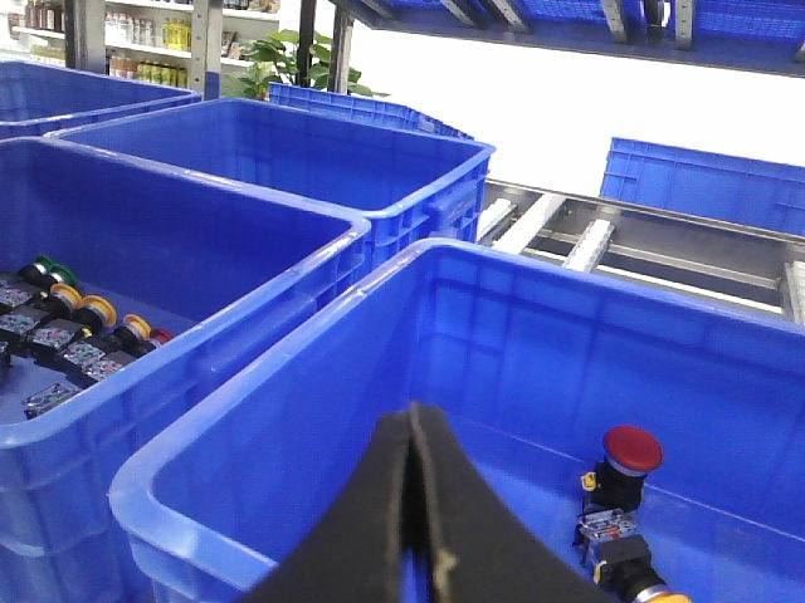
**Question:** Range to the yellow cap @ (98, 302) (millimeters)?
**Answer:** 608 mm.

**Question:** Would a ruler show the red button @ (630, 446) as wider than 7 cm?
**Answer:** Nope.

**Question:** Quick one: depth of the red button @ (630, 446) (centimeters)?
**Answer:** 41.4 cm.

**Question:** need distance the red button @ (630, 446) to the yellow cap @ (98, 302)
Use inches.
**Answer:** 19.5 in.

